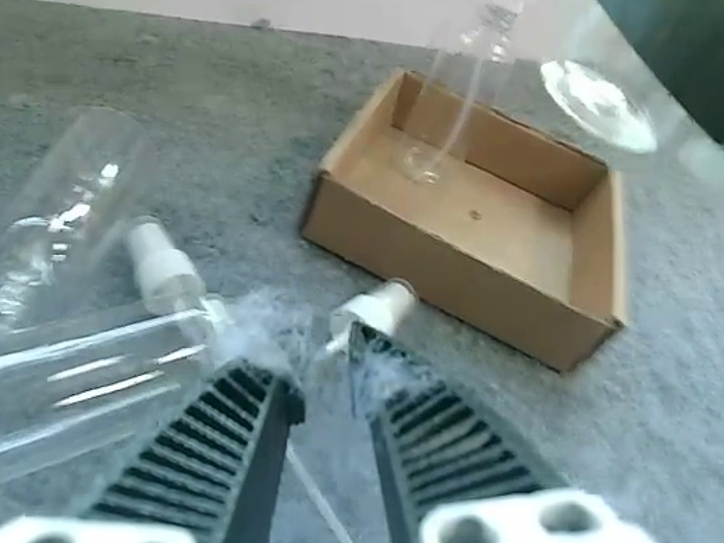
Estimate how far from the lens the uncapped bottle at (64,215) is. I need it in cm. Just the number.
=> 27.6
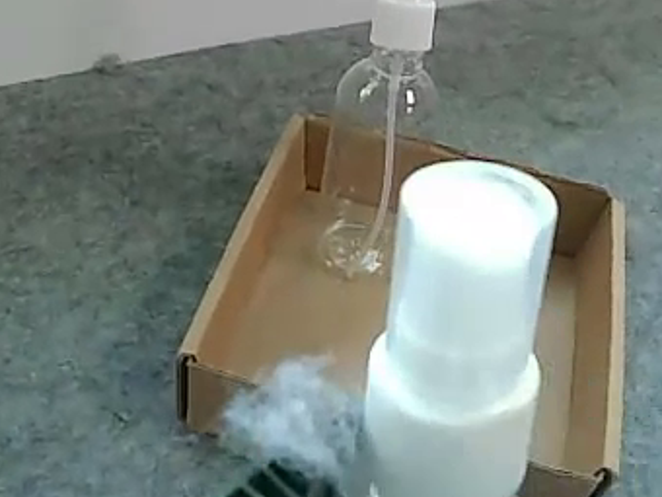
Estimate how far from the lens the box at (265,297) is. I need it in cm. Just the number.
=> 38.1
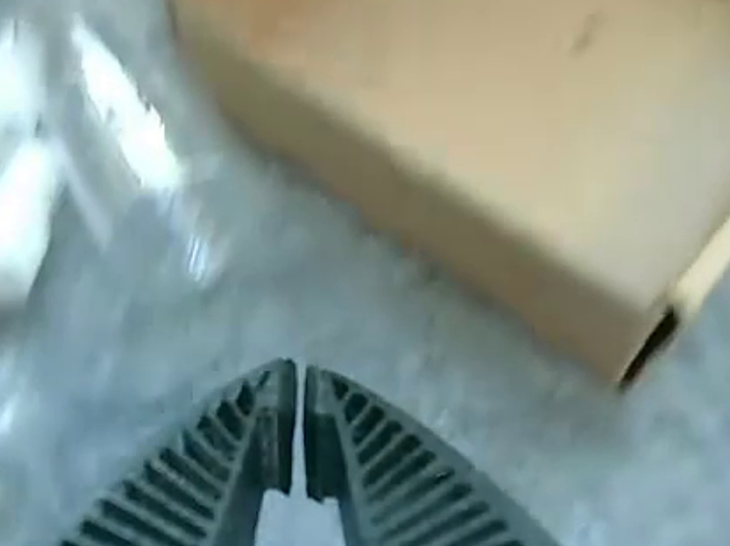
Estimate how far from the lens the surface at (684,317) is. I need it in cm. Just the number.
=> 16.1
